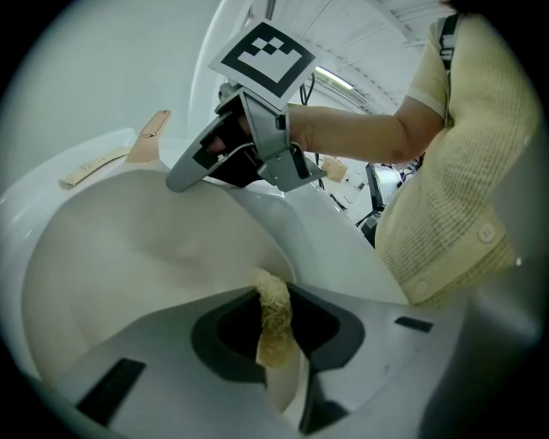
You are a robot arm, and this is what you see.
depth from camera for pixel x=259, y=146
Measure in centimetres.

Around 9.0 cm

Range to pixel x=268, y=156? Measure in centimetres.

Around 10.1 cm

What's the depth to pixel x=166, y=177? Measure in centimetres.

Around 11.9 cm

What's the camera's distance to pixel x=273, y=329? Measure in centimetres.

Around 8.5 cm

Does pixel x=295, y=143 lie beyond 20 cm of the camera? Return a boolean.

False

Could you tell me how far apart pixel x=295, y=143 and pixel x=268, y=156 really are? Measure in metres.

Around 0.028 m

